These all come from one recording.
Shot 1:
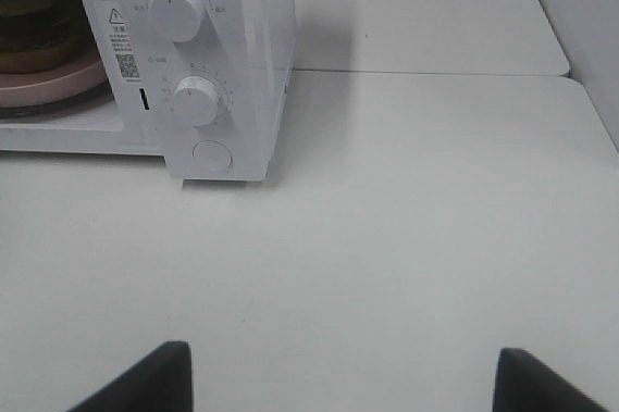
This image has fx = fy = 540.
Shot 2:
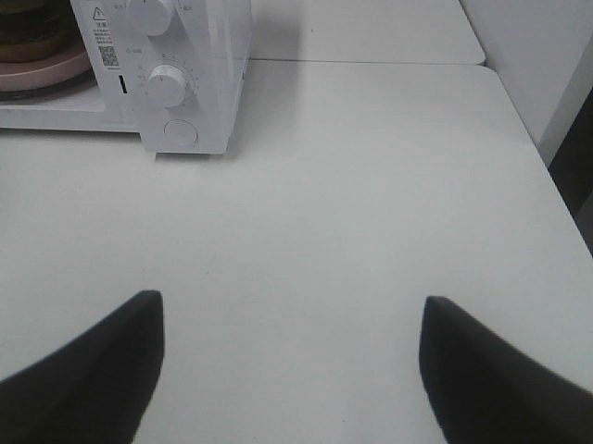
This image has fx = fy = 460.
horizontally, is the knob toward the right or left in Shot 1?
left
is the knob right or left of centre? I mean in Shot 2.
left
